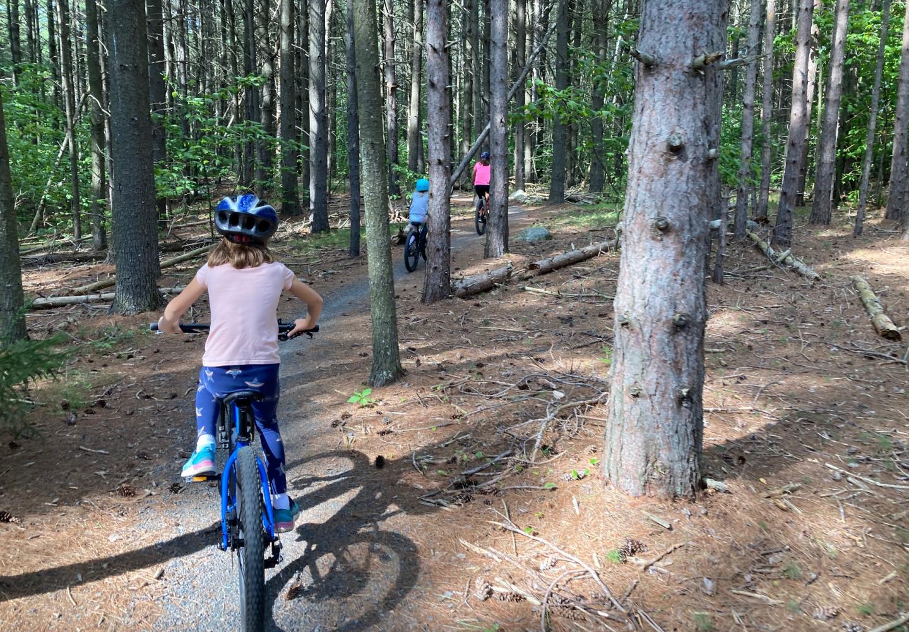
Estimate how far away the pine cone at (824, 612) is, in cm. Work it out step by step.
Edges: (812, 614), (839, 612)
Physical span ≈ 14.2 cm
Apparent span = √((839 − 812)² + (614 − 612)²) = 27 px
Focal length ≈ 600 px
Depth = focal length × physical span / apparent span = 600 × 14.2 / 27 = 315.6 cm
